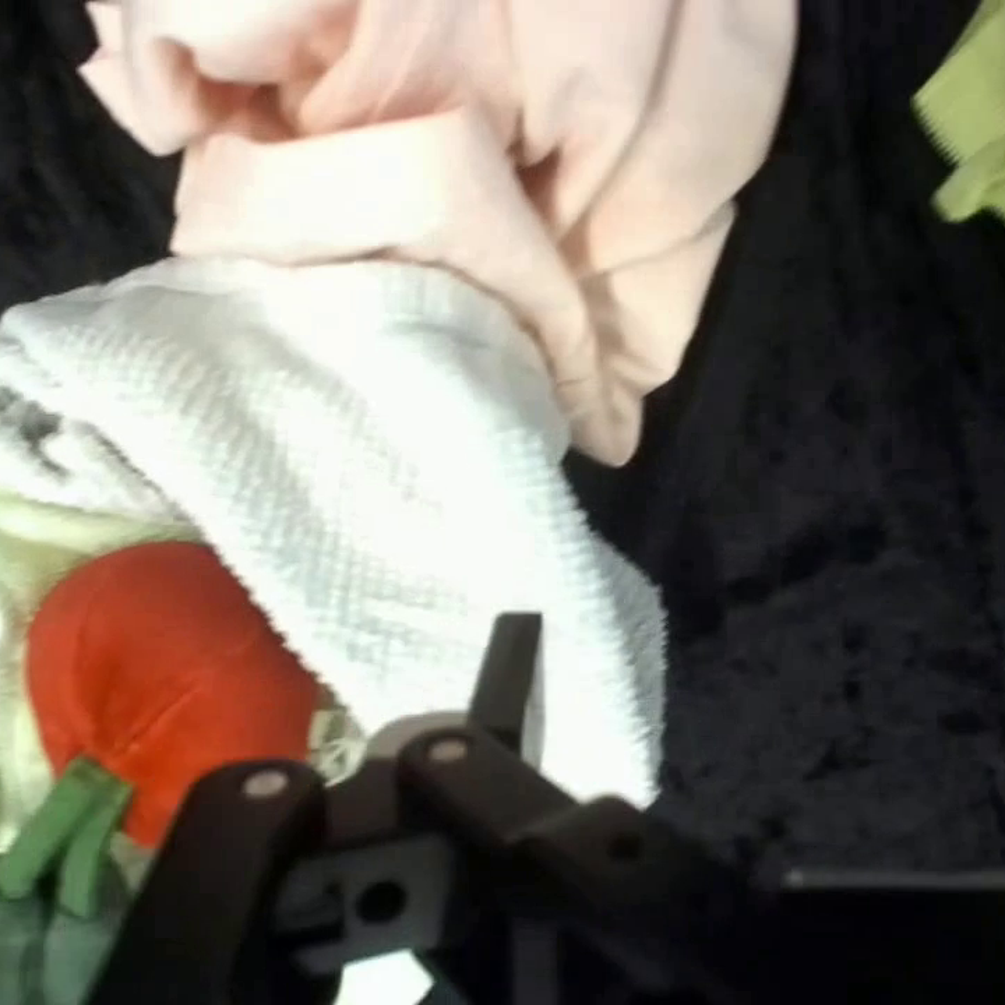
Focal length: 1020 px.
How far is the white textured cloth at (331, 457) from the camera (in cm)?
28.0
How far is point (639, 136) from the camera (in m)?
0.252
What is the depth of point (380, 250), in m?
0.235
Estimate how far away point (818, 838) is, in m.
0.376
